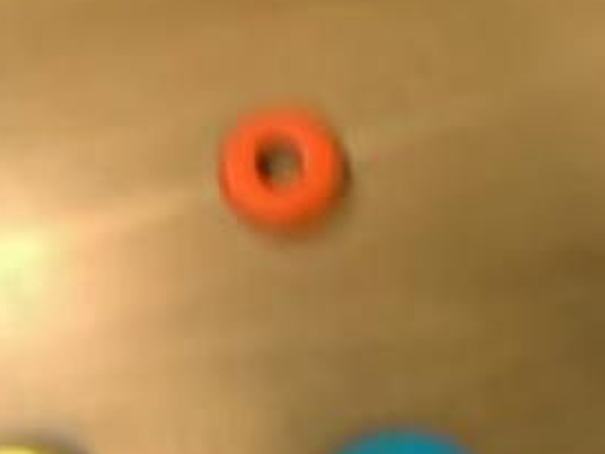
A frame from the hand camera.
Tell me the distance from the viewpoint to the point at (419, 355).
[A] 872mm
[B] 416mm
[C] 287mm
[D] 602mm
[C] 287mm

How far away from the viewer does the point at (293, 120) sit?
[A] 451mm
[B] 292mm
[B] 292mm

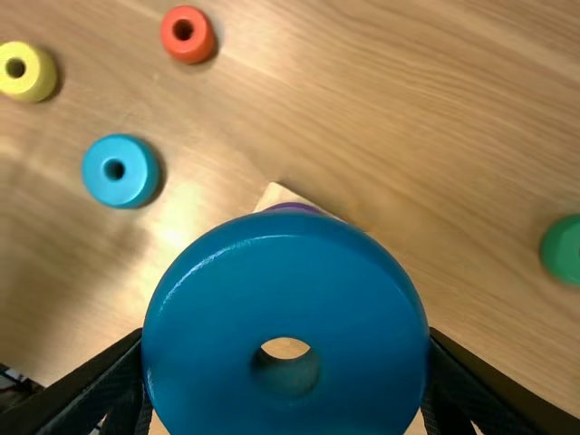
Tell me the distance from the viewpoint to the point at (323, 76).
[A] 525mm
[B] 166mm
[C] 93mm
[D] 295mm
[D] 295mm

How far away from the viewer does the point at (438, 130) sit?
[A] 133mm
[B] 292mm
[B] 292mm

